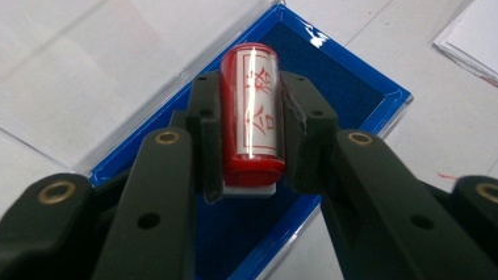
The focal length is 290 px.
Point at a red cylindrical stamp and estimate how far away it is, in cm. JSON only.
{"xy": [250, 80], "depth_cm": 10.2}
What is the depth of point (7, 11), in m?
0.19
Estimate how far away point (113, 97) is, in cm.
15.9
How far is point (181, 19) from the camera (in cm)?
17.5
